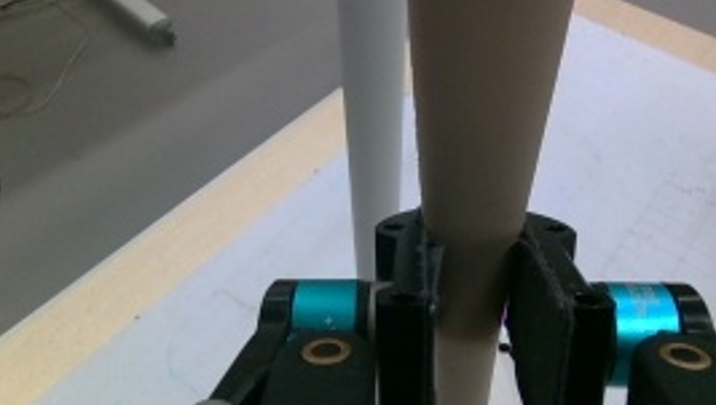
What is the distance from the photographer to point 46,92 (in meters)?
1.667

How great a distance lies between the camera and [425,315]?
0.076 metres

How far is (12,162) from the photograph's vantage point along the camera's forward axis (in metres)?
1.506

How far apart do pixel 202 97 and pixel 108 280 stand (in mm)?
1206

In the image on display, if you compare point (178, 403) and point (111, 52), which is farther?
point (111, 52)

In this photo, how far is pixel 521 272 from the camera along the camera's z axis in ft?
0.309

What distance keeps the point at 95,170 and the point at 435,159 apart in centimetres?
153.8

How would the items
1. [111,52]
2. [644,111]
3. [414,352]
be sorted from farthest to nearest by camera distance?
[111,52]
[644,111]
[414,352]

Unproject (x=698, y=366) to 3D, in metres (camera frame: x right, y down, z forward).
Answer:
(0.040, 0.019, 0.064)

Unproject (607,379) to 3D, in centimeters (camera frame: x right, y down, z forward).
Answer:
(3.4, 2.4, 7.6)

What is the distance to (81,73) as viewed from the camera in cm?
171.3

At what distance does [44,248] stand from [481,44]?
1454 mm

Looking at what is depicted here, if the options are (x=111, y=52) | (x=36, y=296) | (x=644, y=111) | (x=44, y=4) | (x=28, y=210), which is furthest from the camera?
(x=44, y=4)

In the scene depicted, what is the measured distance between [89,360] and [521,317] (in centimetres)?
41.8

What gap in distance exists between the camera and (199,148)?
1513mm

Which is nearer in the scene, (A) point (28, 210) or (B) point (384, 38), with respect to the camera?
(B) point (384, 38)

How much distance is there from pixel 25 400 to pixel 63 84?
57.06 inches

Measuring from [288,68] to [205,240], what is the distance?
1.264m

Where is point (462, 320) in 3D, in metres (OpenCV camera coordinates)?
(0.020, 0.022, 0.108)

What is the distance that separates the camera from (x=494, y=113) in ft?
0.248

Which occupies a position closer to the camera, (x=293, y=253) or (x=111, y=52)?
(x=293, y=253)

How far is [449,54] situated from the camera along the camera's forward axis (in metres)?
0.071

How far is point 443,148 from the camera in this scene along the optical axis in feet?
0.269
